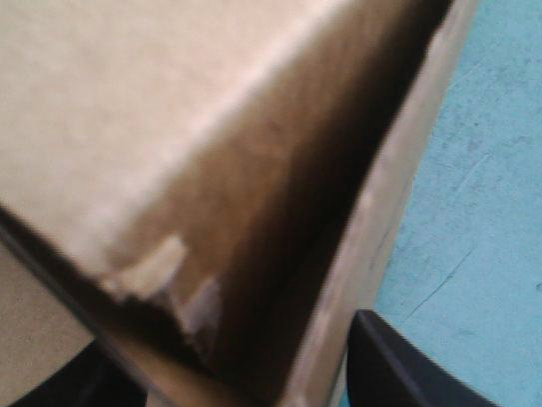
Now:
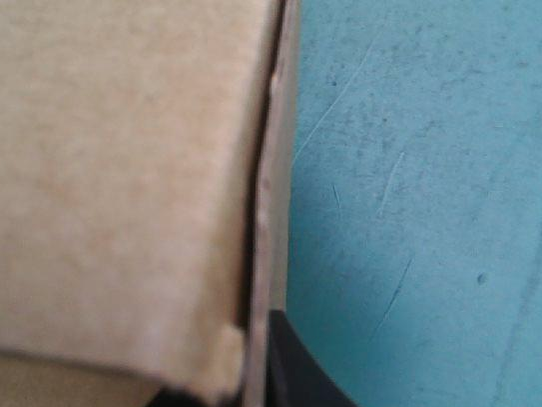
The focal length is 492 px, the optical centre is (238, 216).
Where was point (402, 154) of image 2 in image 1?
[487, 156]
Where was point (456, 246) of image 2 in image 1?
[521, 250]
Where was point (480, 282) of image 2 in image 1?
[538, 289]
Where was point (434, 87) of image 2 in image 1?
[531, 109]
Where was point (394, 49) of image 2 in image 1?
[500, 70]
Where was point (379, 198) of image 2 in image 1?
[454, 188]
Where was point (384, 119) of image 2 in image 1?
[476, 123]
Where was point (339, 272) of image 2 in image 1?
[396, 243]
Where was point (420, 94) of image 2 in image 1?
[516, 112]
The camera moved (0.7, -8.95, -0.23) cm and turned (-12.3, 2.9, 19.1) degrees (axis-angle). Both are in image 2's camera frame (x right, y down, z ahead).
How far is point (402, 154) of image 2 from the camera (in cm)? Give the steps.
Same point in image 1: (487, 156)
Lens distortion: small
Corrected for the turn = (487, 156) rotated by (12.3, -2.9, -19.1) degrees = (420, -31)
Disparity in y = -31 − 154 = -185 px
Pixels from centre = -31 − 216 = -247 px
Depth = (focal length × move down − pixels from centre × move ahead) / disparity = (492 × (-8.95) − (-247) × (-0.23)) / (-185) = (-4403.4 − 56.81) / (-185) = -4460.21 / (-185) = 24.1 cm
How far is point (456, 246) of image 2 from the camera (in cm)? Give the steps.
Same point in image 1: (521, 250)
Lens distortion: small
Corrected for the turn = (521, 250) rotated by (12.3, -2.9, -19.1) degrees = (475, 55)
Disparity in y = 55 − 246 = -191 px
Pixels from centre = 55 − 216 = -161 px
Depth = (focal length × move down − pixels from centre × move ahead) / disparity = (492 × (-8.95) − (-161) × (-0.23)) / (-191) = (-4403.4 − 37.03) / (-191) = -4440.43 / (-191) = 23.2 cm
